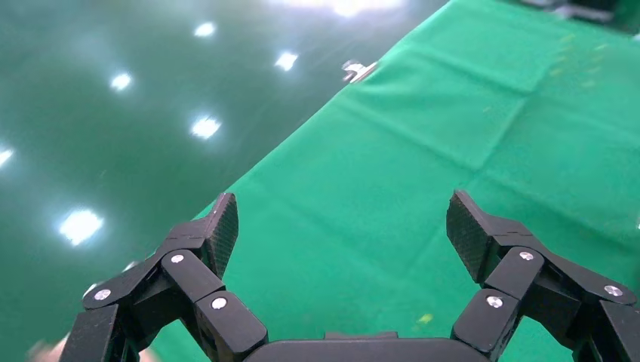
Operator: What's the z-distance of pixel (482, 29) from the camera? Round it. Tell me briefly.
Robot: 80 centimetres.
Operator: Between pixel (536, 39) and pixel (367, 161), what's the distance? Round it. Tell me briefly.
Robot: Best guess: 55 centimetres.
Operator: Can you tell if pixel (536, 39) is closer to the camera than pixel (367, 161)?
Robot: no
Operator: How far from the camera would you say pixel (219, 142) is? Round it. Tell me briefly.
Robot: Estimated at 62 centimetres.
